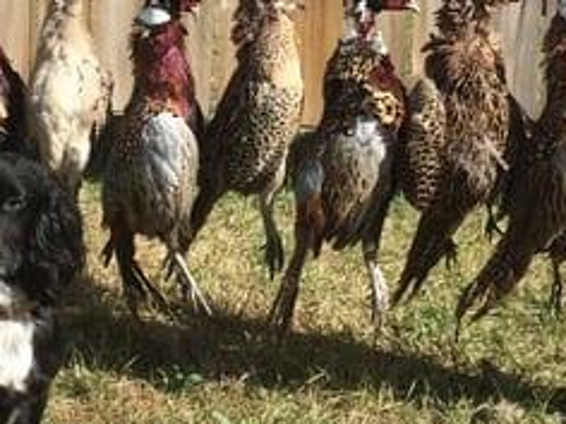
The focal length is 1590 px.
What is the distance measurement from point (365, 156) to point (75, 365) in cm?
115

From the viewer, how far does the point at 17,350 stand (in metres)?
3.78

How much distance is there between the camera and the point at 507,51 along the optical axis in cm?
740

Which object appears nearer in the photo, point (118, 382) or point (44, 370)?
point (44, 370)

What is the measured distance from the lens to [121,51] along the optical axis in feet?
24.5

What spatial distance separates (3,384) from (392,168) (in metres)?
1.48

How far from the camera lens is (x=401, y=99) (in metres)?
4.71

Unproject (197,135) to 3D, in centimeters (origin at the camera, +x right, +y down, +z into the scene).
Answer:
(-26, -24, 488)

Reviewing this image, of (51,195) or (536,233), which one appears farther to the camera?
(536,233)

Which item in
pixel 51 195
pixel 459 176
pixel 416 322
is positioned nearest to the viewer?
pixel 51 195

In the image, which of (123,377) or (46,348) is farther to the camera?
(123,377)

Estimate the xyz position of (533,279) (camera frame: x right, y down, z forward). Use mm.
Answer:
(947, 254, 6159)

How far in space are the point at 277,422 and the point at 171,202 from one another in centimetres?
73

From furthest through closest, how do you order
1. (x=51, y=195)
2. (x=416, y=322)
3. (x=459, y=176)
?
(x=416, y=322), (x=459, y=176), (x=51, y=195)

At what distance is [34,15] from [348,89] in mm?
3191

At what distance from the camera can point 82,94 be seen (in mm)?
4793

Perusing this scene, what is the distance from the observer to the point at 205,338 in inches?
208

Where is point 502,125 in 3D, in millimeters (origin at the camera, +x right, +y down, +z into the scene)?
(627, -248, 4642)

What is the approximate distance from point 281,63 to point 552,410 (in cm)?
132

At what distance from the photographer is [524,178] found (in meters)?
4.65

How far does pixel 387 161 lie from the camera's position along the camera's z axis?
468 centimetres

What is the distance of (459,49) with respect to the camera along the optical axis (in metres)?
4.64

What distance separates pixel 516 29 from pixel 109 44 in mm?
1881
